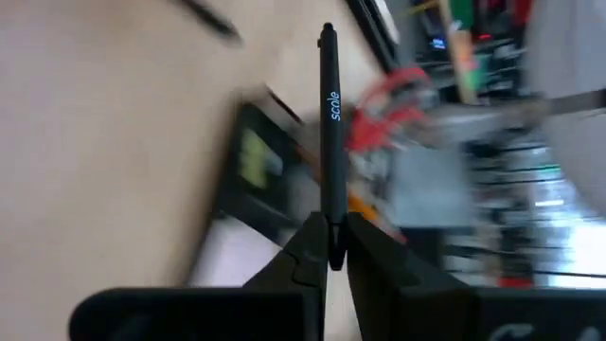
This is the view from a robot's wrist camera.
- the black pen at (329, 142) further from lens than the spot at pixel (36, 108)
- No.
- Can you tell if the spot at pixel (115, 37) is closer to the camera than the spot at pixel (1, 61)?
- No.
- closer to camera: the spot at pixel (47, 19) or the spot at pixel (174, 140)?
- The spot at pixel (47, 19).
